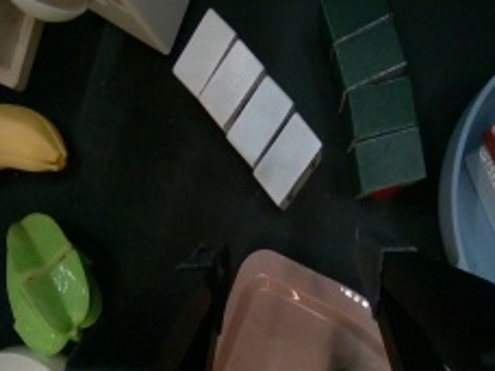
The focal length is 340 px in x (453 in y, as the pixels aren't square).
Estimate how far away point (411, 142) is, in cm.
18.2
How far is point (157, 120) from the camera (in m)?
0.24
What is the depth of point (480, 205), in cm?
20.5
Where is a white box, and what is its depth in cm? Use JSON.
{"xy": [268, 109], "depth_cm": 19.2}
